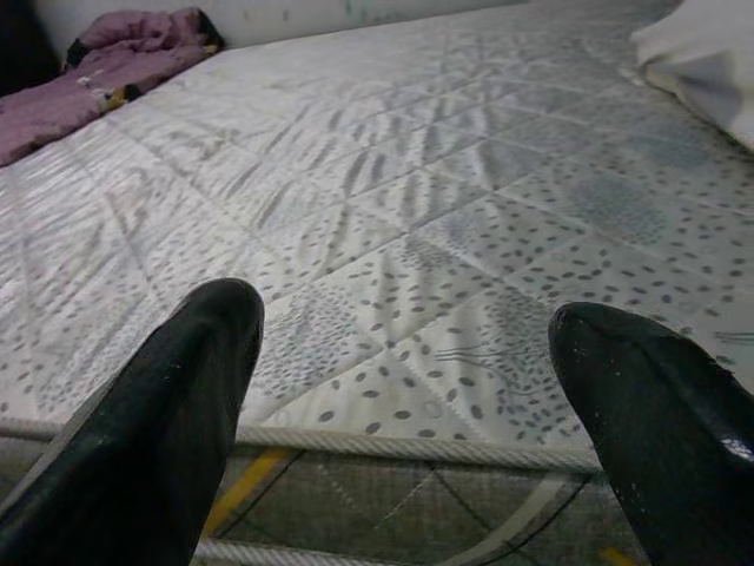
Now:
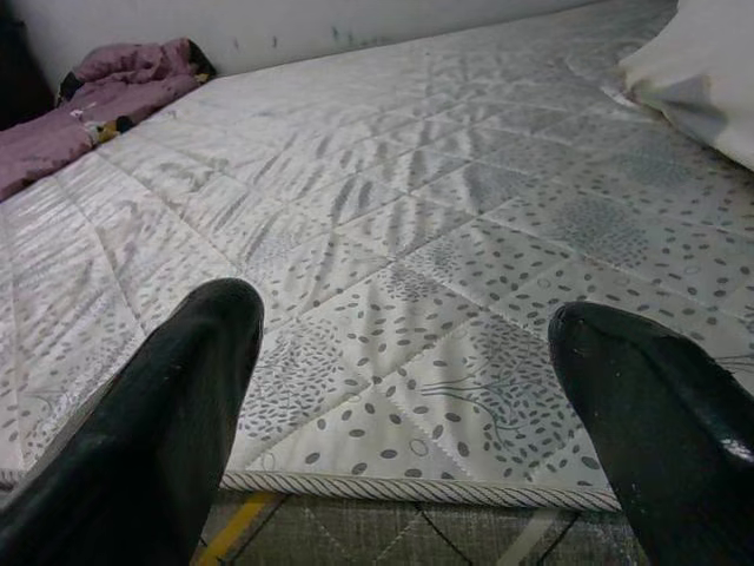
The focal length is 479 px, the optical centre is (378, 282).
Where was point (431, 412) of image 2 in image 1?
[445, 376]
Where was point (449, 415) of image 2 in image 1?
[463, 380]
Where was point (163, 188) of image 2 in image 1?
[172, 156]
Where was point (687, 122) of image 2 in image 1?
[708, 104]
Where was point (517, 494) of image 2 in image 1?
[530, 455]
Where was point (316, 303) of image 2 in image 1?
[329, 270]
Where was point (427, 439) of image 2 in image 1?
[440, 401]
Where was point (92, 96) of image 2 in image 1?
[99, 63]
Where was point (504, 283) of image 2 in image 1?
[519, 256]
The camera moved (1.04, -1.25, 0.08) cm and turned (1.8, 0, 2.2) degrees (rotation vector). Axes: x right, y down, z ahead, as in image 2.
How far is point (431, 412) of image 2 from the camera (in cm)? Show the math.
In image 1: (445, 376)
Lens distortion: small
With the camera's turn undone = (445, 376) rotated by (-1.8, 0, -2.2) degrees = (449, 389)
Disparity in y = 389 - 412 = -23 px
Pixels from centre = 389 - 282 = 107 px
Depth = (focal length * move down - pixels from centre * move ahead) / disparity = (479 * (-1.25) - 107 * 0.08) / (-23) = (-598.75 - 8.56) / (-23) = -607.31 / (-23) = 26.4 cm
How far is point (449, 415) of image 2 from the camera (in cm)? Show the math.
In image 1: (463, 380)
Lens distortion: small
With the camera's turn undone = (463, 380) rotated by (-1.8, 0, -2.2) degrees = (468, 392)
Disparity in y = 392 - 415 = -23 px
Pixels from centre = 392 - 282 = 110 px
Depth = (focal length * move down - pixels from centre * move ahead) / disparity = (479 * (-1.25) - 110 * 0.08) / (-23) = (-598.75 - 8.8) / (-23) = -607.55 / (-23) = 26.4 cm
